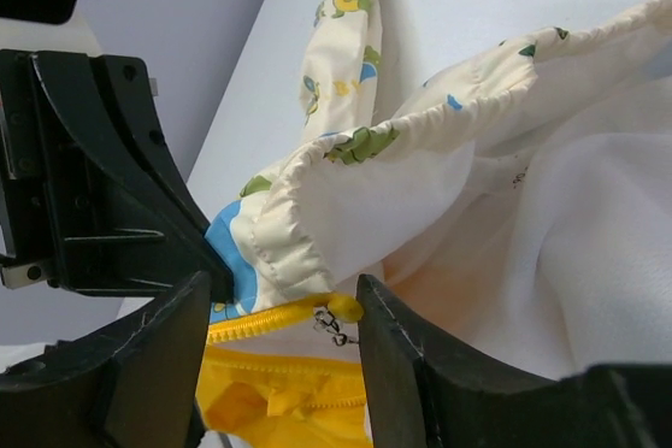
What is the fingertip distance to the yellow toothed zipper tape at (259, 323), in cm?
1.7
